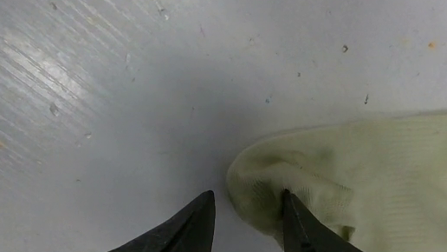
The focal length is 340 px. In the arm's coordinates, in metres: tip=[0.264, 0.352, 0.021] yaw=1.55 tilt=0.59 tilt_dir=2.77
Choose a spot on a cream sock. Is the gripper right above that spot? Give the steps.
Cream sock: at (400, 187)
Where the gripper would land: (247, 201)
Error right in the picture: about 0.080 m
Error up in the picture: about -0.004 m
Picture right, in the arm's axes = (cos(yaw), sin(yaw)) = (cos(1.55), sin(1.55)) = (0.021, 1.000)
Picture up, in the arm's axes = (-sin(yaw), cos(yaw)) = (-1.000, 0.021)
Move = error right * picture right + error up * picture up = 0.080 * (0.021, 1.000) + (-0.004) * (-1.000, 0.021) = (0.006, 0.080) m
Goal = tip + move = (0.264, 0.352) + (0.006, 0.080) = (0.270, 0.432) m
Length of the move = sqrt(0.006^2 + 0.080^2) = 0.080 m
Lined up (within 0.02 m)? 0.080 >= 0.02, so no
